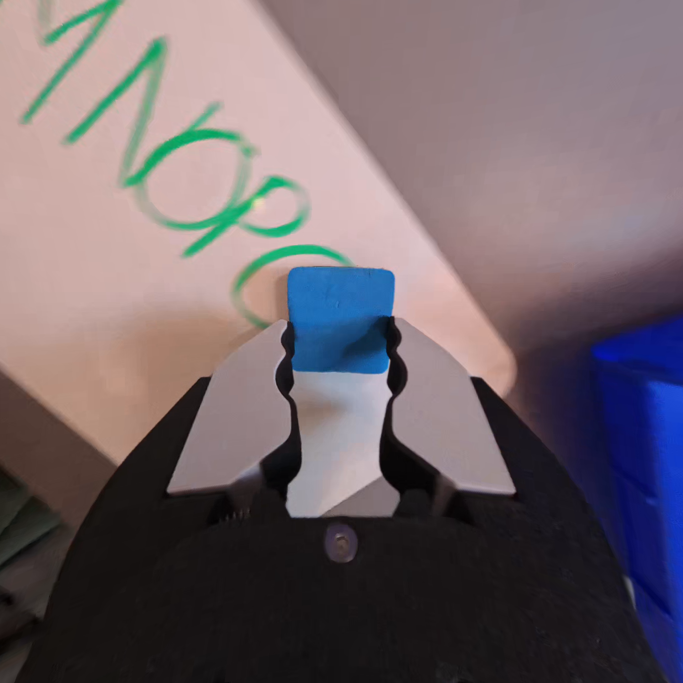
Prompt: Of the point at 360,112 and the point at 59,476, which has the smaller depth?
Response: point at 360,112

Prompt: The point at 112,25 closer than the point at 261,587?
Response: no

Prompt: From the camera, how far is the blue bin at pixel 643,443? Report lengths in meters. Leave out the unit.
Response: 0.12

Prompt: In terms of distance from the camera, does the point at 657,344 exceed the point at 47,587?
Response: no

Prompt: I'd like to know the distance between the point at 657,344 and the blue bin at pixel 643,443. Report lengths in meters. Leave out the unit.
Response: 0.05

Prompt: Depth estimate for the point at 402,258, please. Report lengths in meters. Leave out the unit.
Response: 0.15

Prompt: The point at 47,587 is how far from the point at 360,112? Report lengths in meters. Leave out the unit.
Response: 2.04

